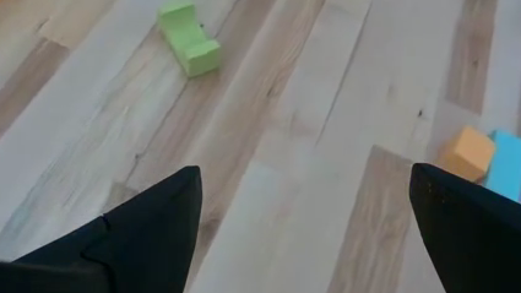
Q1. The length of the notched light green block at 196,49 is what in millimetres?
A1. 66 millimeters

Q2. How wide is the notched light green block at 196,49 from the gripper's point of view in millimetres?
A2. 31 millimeters

